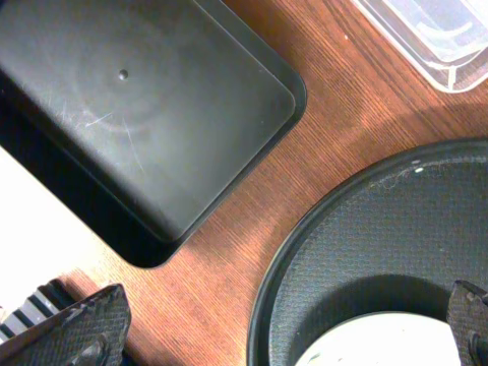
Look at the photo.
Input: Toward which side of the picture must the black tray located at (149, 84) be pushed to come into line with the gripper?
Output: Right.
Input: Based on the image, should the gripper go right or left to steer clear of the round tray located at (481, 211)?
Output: Left.
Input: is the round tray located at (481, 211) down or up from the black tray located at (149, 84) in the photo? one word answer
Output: Down.
